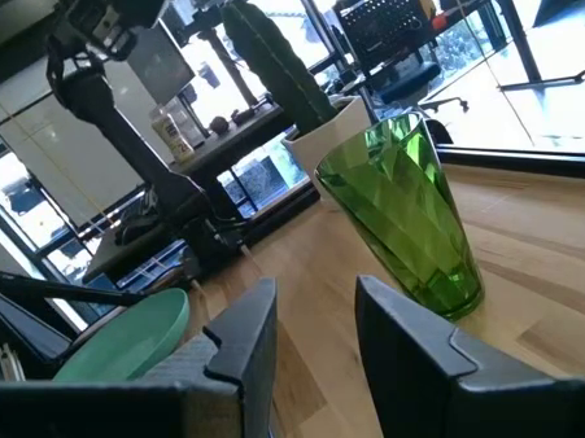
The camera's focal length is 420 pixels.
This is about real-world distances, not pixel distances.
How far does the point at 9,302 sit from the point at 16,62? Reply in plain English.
Roughly 2.722 m in a straight line.
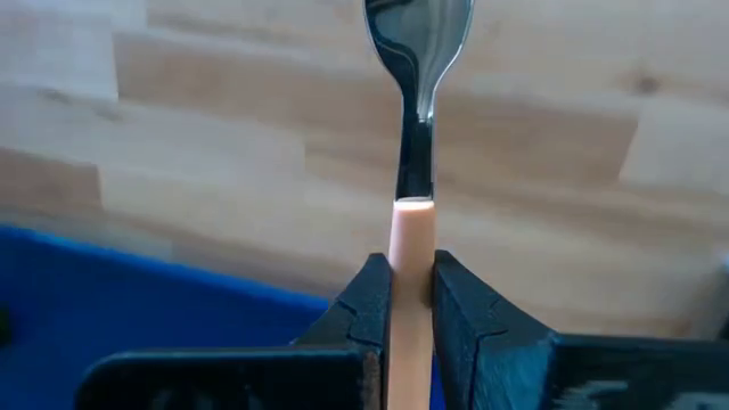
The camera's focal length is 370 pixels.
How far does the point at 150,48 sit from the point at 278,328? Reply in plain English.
Roughly 0.192 m in a straight line.
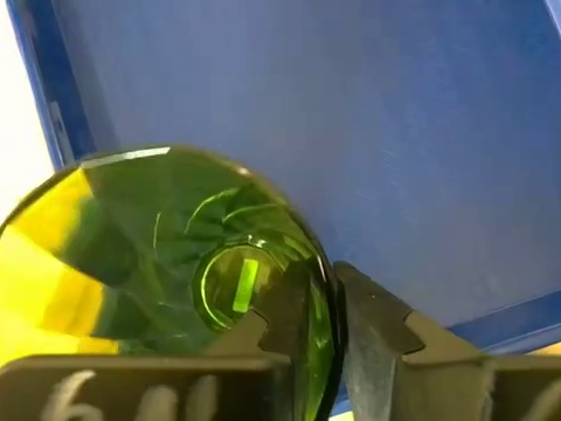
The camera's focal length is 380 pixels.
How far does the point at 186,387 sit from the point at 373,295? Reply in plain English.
Roughly 0.053 m in a straight line.
